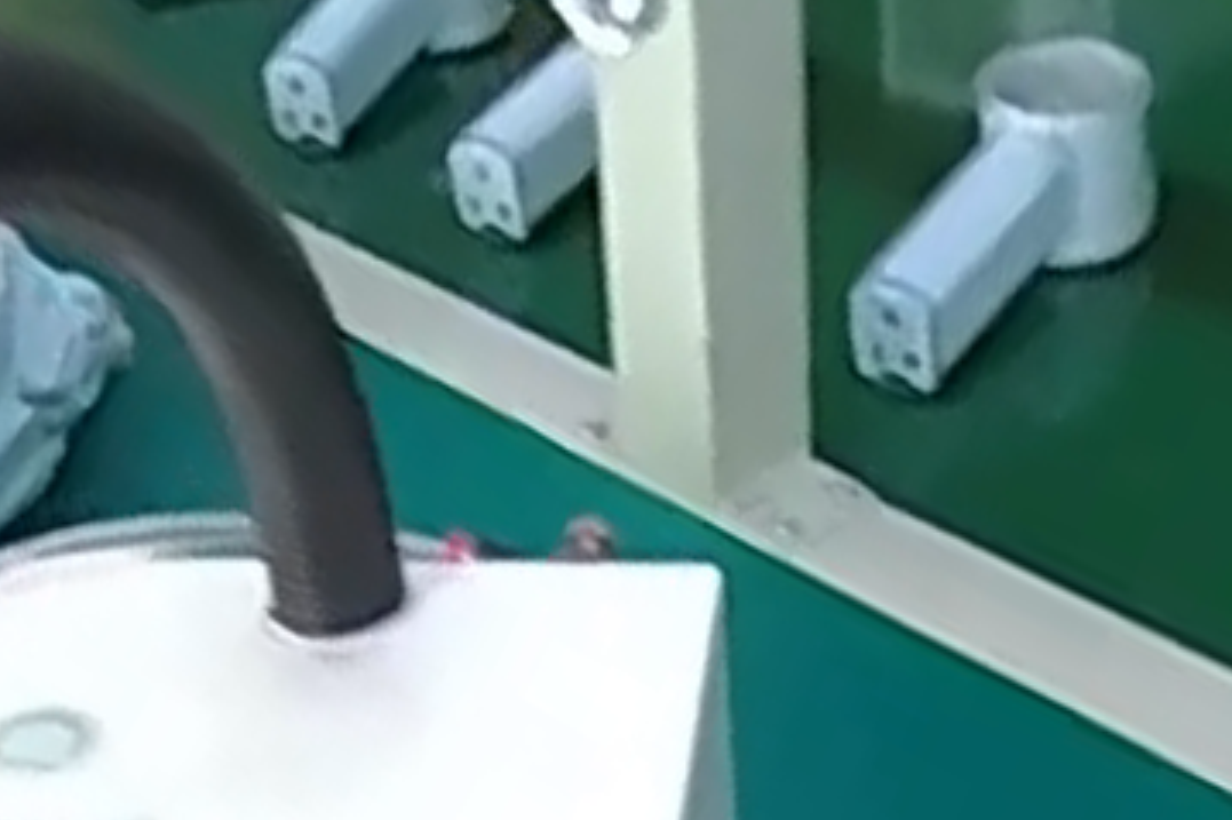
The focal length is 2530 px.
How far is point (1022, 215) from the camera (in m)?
0.776
